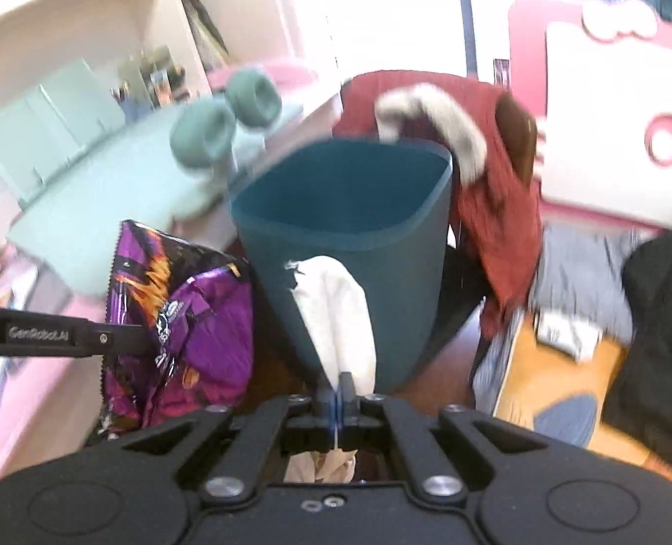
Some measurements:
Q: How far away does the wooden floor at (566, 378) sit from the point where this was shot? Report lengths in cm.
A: The depth is 48.5cm.
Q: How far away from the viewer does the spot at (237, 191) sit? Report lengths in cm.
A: It's roughly 40.7cm from the lens.
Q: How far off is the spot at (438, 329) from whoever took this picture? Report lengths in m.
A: It's 0.574m away.
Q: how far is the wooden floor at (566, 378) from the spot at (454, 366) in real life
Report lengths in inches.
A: My estimate is 20.8in.
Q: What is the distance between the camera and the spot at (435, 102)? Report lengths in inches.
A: The camera is 20.8in from the spot at (435, 102).
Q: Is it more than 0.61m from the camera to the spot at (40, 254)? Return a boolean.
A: false
